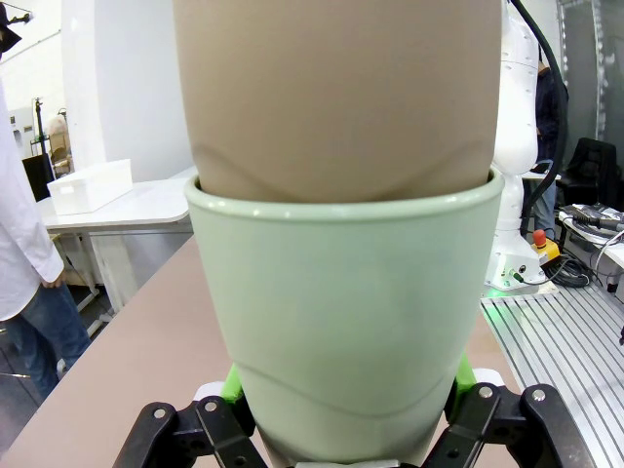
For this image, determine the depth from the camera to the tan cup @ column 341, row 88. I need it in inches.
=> 1.9
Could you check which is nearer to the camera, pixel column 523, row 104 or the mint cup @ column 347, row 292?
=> mint cup @ column 347, row 292
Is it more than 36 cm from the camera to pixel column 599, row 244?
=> yes
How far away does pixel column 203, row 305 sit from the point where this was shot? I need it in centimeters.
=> 56.3
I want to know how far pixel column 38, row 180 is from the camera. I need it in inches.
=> 75.3
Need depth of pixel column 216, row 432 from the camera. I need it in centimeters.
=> 8.5
